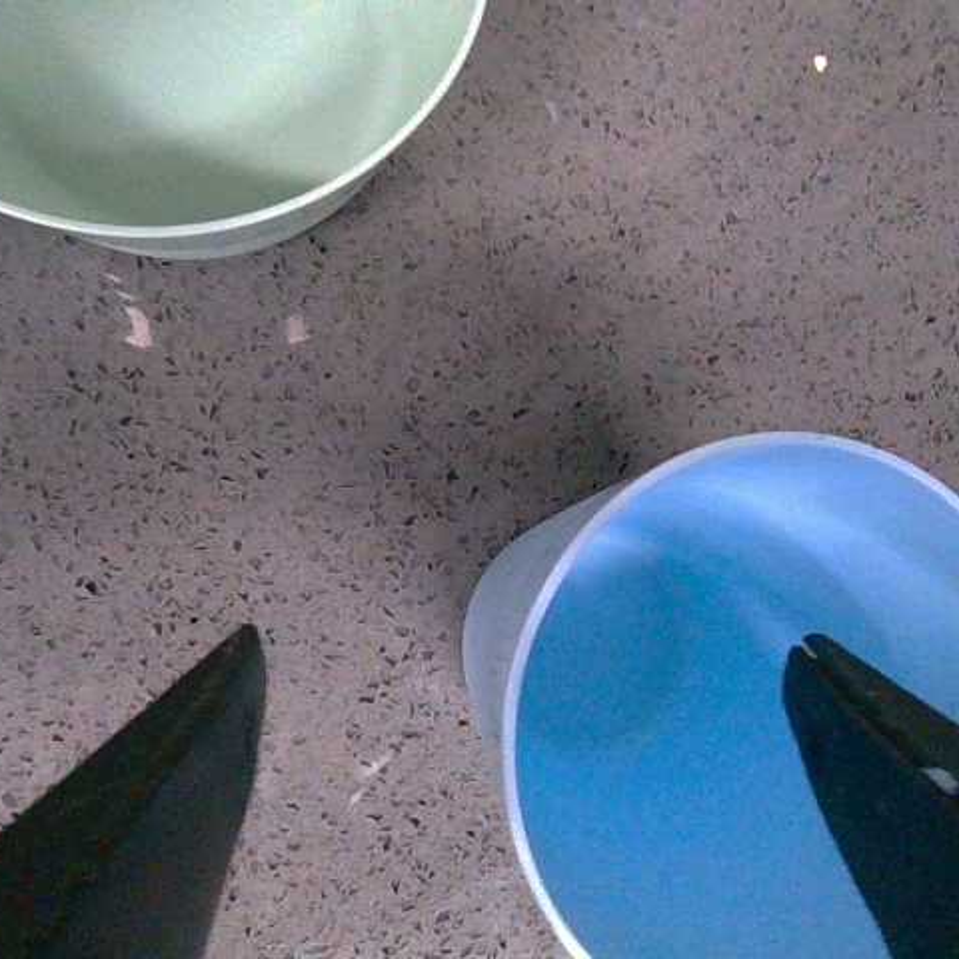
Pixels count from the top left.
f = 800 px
To line the gripper up with the mint-green bowl at column 150, row 98, it should move 0.072m left and 0.058m up.
The forward offset of the mint-green bowl at column 150, row 98 from the gripper's fingertips along the approach axis is 0.109m.
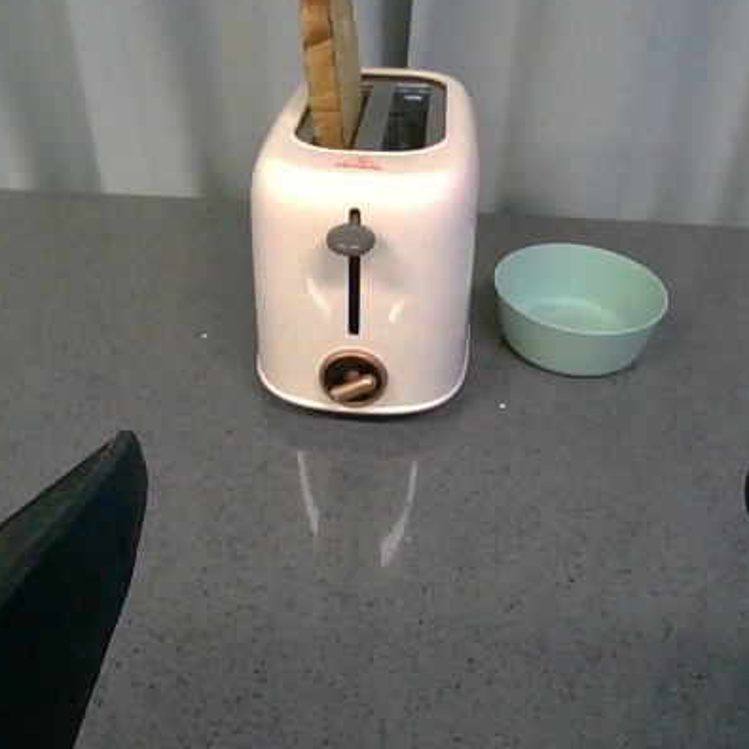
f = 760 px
The forward offset of the toast slice at column 327, row 55 from the gripper's fingertips along the approach axis is 0.361m.
